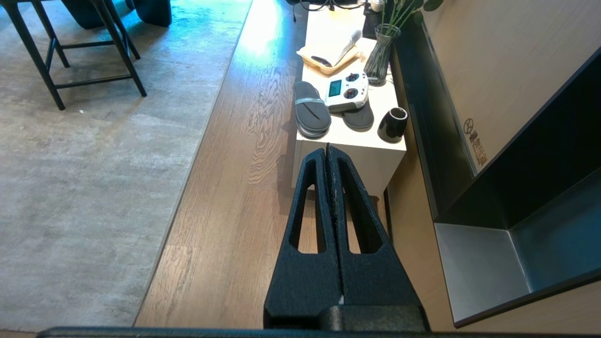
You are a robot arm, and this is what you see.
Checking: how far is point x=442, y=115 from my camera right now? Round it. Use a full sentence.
Relative to the camera, point x=442, y=115 sits at a depth of 0.95 m.

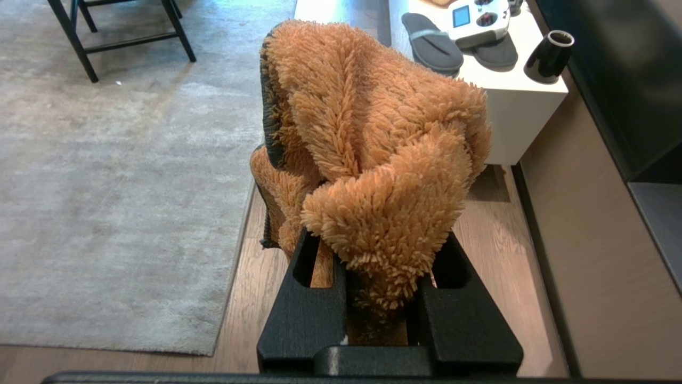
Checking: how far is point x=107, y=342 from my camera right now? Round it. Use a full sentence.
Relative to the camera, point x=107, y=342 sits at a depth of 0.87 m.

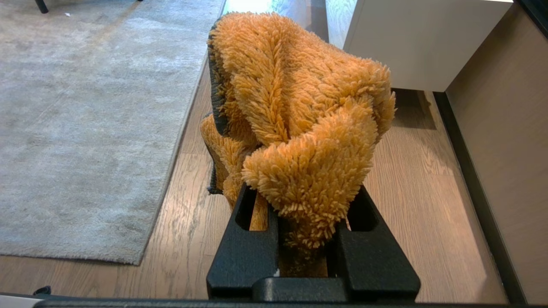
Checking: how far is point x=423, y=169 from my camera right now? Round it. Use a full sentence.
Relative to the camera, point x=423, y=169 sits at a depth of 0.90 m.

